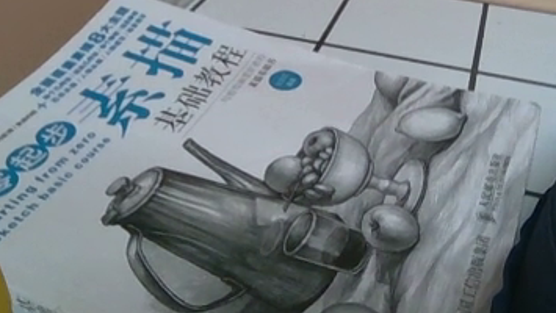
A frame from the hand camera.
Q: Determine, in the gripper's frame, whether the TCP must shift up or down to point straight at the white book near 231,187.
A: Down.
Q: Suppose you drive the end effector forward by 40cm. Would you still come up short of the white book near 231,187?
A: No.
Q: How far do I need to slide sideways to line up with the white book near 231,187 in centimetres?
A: Left 3.5cm.
